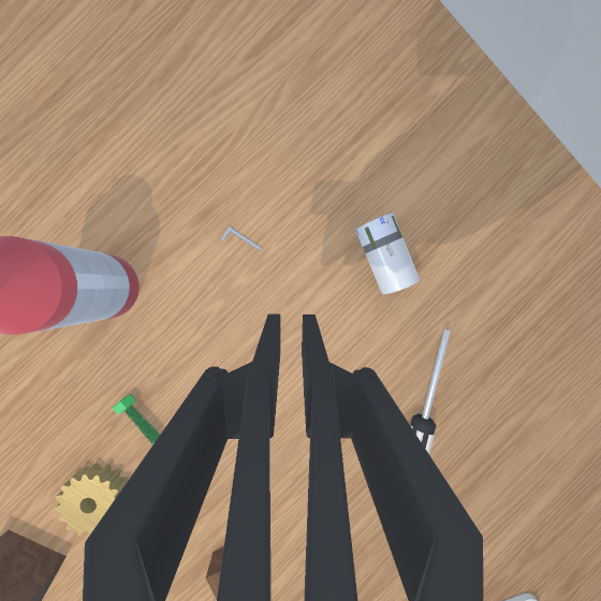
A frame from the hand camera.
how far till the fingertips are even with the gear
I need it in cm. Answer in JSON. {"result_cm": 3.1}
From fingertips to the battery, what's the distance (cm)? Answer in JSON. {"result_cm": 11.6}
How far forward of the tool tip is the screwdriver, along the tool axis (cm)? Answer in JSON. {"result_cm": 5.4}
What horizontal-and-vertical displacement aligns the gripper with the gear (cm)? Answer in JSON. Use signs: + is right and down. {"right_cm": -17.8, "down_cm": 16.2}
